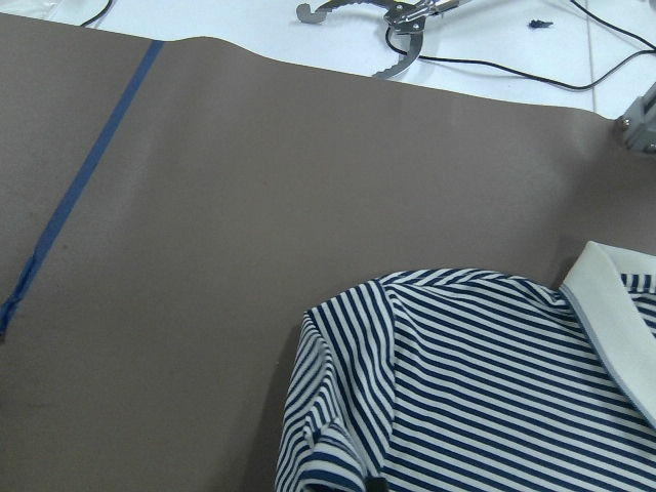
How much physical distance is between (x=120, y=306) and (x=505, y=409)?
22.8 centimetres

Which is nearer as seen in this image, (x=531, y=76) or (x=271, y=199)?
(x=271, y=199)

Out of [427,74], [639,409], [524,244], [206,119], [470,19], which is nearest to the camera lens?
[639,409]

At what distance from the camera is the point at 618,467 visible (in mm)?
249

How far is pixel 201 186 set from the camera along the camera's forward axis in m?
0.323

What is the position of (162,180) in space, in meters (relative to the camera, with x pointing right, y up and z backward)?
(-0.113, 0.046, -0.324)

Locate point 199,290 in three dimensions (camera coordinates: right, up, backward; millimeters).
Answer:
(-78, -25, -289)

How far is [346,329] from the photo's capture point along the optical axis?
0.882 ft

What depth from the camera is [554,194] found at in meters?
0.331

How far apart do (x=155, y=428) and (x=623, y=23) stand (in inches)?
26.41

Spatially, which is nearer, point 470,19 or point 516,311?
point 516,311

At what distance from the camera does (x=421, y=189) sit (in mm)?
328

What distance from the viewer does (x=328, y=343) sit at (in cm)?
26.6

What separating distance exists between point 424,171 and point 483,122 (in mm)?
67

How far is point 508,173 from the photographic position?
337 millimetres

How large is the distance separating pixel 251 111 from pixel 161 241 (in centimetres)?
12.1

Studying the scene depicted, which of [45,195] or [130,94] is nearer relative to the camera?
[45,195]

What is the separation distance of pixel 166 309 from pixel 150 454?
0.080m

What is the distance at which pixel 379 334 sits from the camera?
267 mm

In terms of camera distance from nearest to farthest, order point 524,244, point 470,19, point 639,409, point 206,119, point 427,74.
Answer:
point 639,409, point 524,244, point 206,119, point 427,74, point 470,19

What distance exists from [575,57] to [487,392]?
0.457 metres

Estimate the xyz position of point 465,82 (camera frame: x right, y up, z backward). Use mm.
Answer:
(151, 183, -525)

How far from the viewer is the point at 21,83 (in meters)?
0.360
